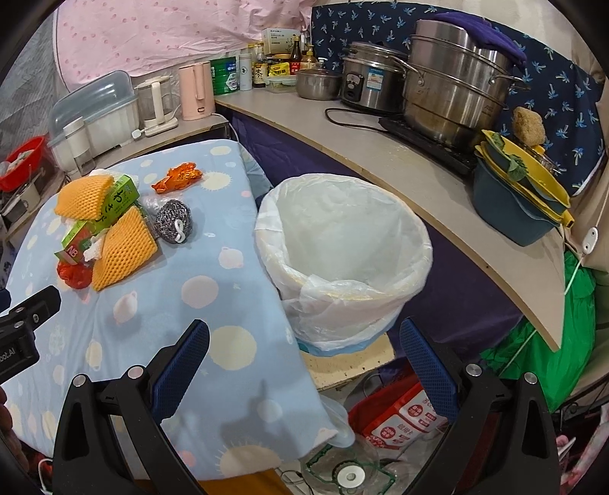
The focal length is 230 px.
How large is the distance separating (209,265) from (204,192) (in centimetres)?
16.6

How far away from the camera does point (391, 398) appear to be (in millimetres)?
617

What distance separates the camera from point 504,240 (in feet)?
1.055

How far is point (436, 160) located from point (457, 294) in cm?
32.4

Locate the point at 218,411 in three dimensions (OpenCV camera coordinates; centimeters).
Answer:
(-8.6, 15.2, 18.2)

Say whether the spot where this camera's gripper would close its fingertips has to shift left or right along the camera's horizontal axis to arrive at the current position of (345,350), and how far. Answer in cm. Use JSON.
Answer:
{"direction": "right", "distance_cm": 5.6}

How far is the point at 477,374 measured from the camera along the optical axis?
0.058 meters

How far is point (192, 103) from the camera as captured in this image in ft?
2.283

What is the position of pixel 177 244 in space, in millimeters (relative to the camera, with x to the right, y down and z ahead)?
(-188, -16, 307)

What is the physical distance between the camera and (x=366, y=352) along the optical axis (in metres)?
0.454

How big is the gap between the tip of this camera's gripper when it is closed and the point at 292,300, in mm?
151

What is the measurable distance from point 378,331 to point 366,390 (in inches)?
26.66

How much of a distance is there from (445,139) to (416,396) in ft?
2.308

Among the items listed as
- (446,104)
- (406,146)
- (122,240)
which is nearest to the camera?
(122,240)

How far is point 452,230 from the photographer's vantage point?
31.9 cm

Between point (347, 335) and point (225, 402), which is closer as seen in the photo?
point (225, 402)

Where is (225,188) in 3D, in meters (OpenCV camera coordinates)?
(-0.147, -0.122, 0.400)

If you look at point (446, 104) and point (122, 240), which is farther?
point (446, 104)

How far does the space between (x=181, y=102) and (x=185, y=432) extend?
40.48 inches

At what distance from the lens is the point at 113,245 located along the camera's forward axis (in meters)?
0.236

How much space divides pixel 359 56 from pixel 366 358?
873 mm

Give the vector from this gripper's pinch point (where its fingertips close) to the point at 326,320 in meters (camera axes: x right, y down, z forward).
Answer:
(0.022, 0.040, 0.140)

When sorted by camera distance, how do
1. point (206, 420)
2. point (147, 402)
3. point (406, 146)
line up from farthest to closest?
point (406, 146) → point (206, 420) → point (147, 402)

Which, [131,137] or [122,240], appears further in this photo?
[131,137]

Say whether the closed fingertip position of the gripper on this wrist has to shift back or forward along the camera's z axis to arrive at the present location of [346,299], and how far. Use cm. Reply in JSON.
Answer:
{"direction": "forward", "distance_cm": 11.1}

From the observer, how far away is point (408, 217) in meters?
0.353

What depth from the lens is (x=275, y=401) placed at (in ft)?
0.655
